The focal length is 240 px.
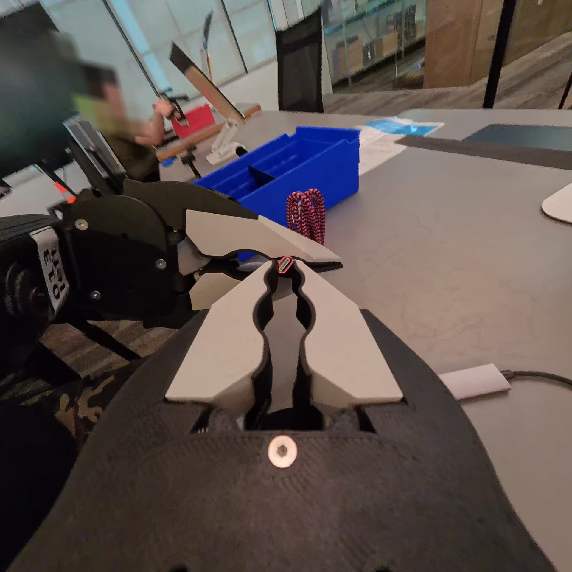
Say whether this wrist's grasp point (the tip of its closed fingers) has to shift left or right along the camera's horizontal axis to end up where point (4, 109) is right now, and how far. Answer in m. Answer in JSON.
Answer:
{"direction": "left", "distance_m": 2.737}

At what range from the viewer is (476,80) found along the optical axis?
2454 millimetres

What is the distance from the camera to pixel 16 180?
3.344 m

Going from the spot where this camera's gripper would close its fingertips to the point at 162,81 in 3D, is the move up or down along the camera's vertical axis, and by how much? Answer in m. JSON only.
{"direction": "up", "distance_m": 3.233}

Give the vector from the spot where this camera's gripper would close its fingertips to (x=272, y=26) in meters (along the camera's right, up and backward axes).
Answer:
(-0.228, 4.254, -3.793)

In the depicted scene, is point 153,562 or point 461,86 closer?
point 153,562

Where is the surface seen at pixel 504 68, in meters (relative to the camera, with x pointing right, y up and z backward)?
(2.288, 2.275, -2.516)

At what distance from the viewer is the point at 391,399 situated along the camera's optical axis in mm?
64

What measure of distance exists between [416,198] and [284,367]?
0.340m

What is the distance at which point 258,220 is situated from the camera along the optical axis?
0.467ft

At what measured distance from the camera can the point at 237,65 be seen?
158.84 inches

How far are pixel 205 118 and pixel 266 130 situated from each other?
84.7cm

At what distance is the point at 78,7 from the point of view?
3.115 meters

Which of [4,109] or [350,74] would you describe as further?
[350,74]

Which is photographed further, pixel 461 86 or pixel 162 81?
pixel 162 81

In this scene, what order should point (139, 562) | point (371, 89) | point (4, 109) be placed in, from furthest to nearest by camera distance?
point (371, 89), point (4, 109), point (139, 562)

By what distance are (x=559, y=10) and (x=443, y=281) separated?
437.1 centimetres

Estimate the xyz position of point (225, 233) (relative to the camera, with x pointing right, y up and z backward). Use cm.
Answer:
(-3.6, 3.1, -14.3)

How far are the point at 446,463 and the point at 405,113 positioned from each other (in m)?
0.862

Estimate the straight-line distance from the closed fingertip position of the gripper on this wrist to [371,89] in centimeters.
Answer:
483.5

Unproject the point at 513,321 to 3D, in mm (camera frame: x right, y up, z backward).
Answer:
(207, -32, -219)

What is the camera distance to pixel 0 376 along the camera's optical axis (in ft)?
0.234

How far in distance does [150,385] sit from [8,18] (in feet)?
12.905

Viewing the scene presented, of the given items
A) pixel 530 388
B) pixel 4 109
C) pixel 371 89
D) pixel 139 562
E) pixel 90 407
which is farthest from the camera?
pixel 371 89

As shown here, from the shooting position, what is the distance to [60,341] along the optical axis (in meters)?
1.806

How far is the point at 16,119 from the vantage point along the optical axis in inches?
94.13

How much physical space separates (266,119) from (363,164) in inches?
42.31
